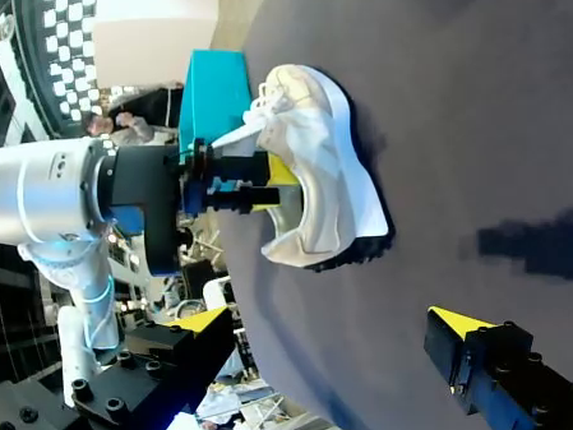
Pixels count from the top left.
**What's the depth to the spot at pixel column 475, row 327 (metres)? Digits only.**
0.075

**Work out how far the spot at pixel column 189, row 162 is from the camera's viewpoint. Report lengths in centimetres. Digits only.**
21.3

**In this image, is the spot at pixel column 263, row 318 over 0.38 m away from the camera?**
Yes.

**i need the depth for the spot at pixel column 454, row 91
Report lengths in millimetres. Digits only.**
174

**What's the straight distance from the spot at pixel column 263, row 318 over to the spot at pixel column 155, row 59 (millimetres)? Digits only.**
5532

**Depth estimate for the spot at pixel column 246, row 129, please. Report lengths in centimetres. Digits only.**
26.3

